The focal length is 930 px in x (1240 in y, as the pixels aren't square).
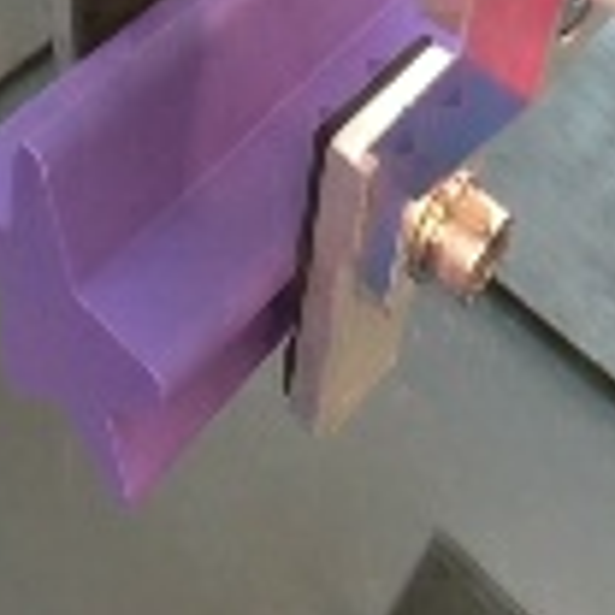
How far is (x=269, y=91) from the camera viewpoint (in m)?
0.149

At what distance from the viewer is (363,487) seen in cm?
35.3

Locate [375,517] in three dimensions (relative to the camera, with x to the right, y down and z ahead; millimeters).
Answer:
(25, 59, 347)

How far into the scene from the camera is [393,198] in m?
0.114

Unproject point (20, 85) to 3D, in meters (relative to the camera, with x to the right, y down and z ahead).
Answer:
(-0.133, -0.077, 0.424)

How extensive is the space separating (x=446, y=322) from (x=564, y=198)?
0.199 ft

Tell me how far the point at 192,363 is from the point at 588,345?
12.23 inches

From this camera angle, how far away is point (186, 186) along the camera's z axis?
5.37 inches

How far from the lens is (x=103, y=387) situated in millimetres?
125

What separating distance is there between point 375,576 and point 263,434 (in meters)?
0.059

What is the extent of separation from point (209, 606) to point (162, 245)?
0.662 ft

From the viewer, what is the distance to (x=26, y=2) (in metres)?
0.425

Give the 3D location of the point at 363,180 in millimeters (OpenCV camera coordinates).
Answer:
(6, -11, 111)

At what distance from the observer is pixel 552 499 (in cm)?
37.0

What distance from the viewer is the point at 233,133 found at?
0.143 metres

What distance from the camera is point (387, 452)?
0.364 metres

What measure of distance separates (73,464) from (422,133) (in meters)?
0.243
